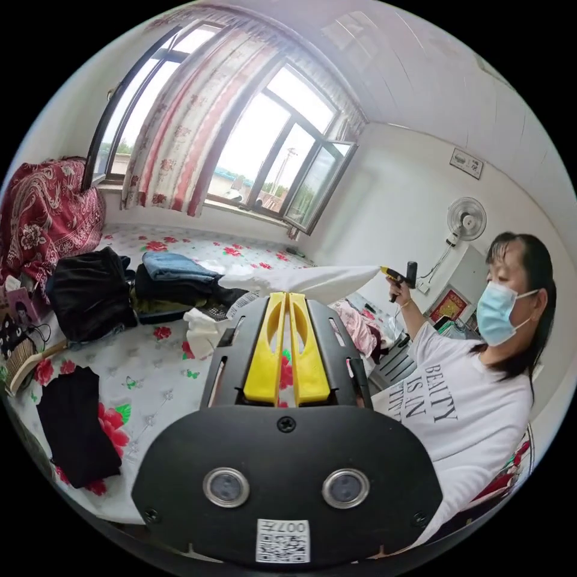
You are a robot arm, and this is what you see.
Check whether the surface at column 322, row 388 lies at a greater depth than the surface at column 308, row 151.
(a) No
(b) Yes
a
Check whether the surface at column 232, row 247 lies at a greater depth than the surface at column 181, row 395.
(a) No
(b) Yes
b
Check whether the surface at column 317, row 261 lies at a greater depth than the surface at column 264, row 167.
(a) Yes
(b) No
a
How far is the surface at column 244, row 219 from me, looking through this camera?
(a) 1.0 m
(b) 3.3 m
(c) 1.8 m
c
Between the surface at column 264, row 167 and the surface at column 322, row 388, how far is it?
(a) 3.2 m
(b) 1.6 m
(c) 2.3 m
c
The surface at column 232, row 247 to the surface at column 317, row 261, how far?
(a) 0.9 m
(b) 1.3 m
b
